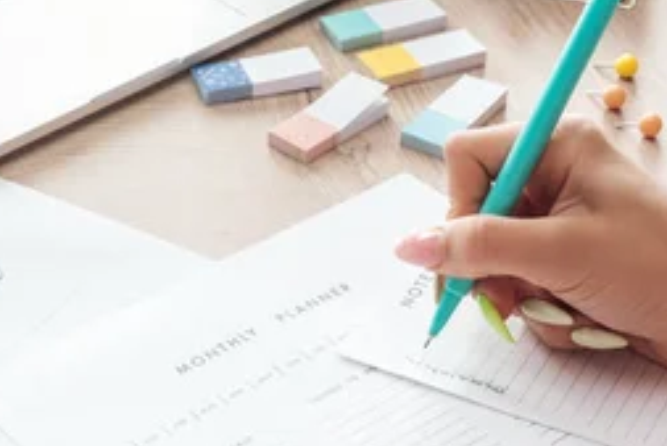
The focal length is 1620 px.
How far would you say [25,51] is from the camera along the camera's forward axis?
3.31 ft

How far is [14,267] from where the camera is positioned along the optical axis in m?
0.86

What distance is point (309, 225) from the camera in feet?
2.92

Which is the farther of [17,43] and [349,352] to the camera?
[17,43]

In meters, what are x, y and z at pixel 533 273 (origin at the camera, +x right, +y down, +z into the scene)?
(0.10, 0.02, 0.79)

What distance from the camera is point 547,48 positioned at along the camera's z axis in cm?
104

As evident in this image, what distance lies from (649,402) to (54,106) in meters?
0.40

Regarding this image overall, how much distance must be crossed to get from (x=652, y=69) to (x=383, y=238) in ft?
0.80

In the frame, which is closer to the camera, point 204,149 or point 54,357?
point 54,357

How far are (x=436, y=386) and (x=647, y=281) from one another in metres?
0.11

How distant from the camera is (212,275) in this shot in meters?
0.85

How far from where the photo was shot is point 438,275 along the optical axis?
827 millimetres

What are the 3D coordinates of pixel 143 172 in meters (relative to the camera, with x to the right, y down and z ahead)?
(-0.11, -0.03, 0.93)

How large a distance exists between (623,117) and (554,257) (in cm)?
22

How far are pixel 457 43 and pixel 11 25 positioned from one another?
28 cm

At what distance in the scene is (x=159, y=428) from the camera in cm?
75

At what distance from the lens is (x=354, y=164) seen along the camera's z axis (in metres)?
0.94

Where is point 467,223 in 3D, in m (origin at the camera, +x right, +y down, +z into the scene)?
(0.06, 0.00, 0.78)

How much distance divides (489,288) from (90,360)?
0.20 metres

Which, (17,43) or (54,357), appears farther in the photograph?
(17,43)

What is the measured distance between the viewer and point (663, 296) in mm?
788
